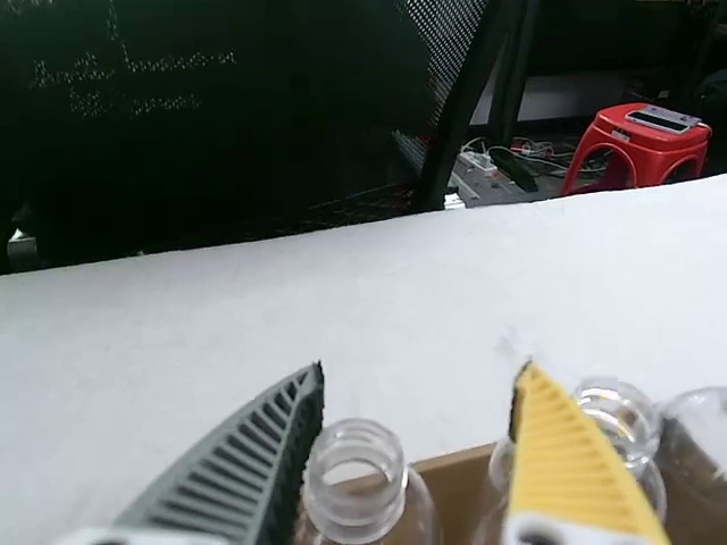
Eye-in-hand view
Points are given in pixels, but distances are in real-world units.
the spot at (533, 504) to the spot at (108, 478) dist ... 20cm
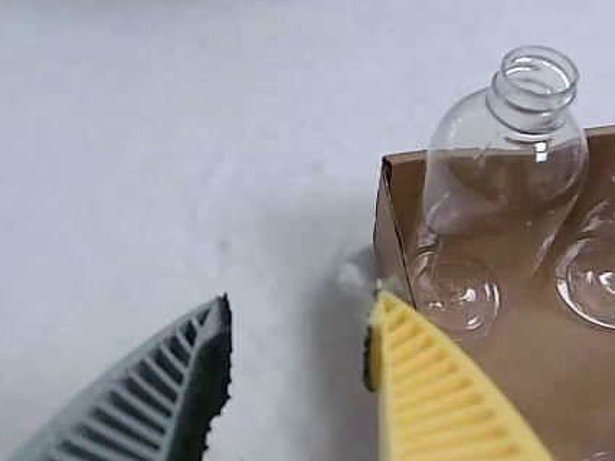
the spot at (6, 153) to the spot at (127, 157) dist ... 6cm
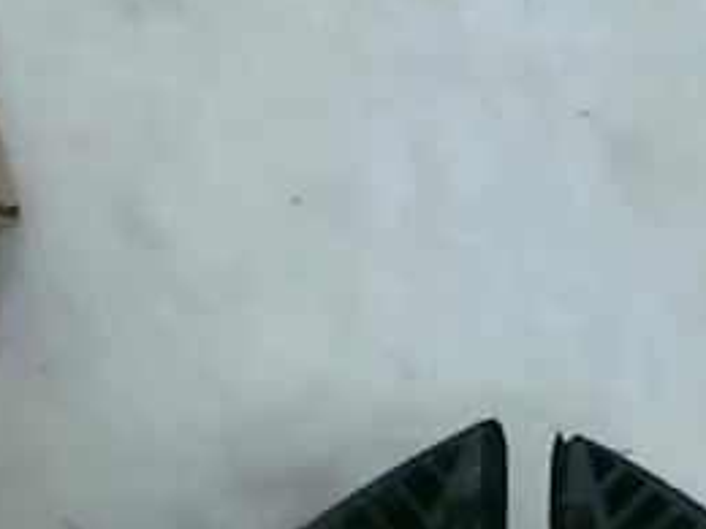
the spot at (343, 52) to the spot at (33, 112) dist ... 5cm
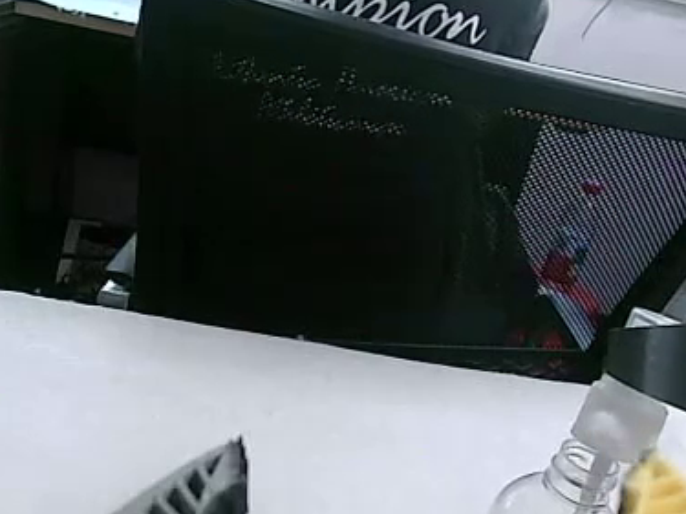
the spot at (200, 331) to the spot at (88, 64) dist ... 156cm
